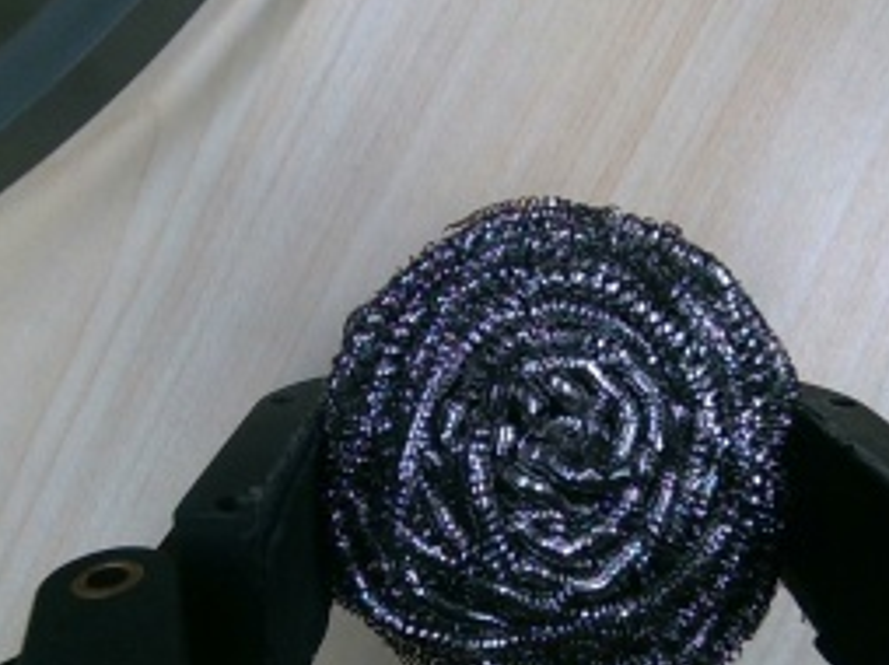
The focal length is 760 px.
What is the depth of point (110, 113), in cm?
14.9
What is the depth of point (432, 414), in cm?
8.6
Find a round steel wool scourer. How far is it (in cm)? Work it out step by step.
Pixel: (561, 393)
Edge pixels: (327, 429), (783, 479)
Span in the image = sqrt((783 - 327)**2 + (479 - 429)**2) = 459 px
Actual span ~ 5.3 cm
Distance from the camera = focal length * actual span / span in the image = 760 * 5.3 / 459 = 8.8 cm
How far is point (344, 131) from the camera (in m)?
0.15
